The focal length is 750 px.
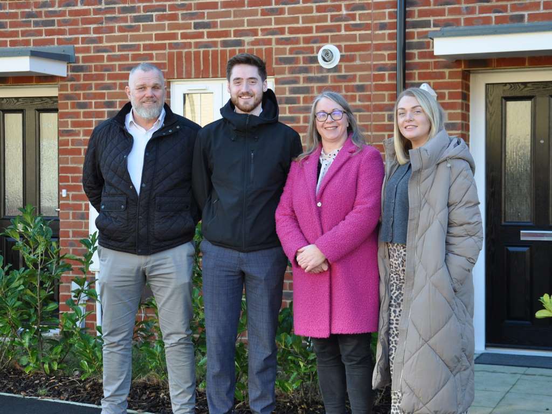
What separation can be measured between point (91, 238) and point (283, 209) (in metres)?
1.85

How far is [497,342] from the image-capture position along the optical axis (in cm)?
610

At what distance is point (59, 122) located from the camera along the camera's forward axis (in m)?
6.57

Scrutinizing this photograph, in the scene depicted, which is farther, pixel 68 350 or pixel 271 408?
pixel 68 350

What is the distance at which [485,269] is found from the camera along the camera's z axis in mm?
6047

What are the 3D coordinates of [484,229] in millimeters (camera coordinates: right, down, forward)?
(1677, 184, 6047)

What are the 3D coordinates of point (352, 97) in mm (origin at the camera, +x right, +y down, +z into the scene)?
(602, -855, 5902)

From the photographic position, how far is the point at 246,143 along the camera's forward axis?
3834 mm

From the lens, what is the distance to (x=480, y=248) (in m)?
3.42

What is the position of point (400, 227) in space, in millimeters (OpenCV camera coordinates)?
(583, 97, 3535)

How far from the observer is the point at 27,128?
7.02m

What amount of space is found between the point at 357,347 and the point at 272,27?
10.7 feet

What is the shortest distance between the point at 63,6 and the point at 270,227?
3767 mm

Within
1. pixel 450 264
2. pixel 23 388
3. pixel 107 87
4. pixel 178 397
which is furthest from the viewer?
pixel 107 87

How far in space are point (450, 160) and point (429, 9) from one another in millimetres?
2665

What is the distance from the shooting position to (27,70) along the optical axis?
6133 mm

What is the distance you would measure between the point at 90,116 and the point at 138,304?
2806 mm

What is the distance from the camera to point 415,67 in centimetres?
577

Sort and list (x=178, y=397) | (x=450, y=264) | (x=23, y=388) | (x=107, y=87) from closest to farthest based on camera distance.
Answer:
1. (x=450, y=264)
2. (x=178, y=397)
3. (x=23, y=388)
4. (x=107, y=87)

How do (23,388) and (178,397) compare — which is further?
(23,388)

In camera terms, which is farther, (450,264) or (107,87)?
(107,87)

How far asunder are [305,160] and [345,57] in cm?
236

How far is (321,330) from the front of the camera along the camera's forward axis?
3.63 m
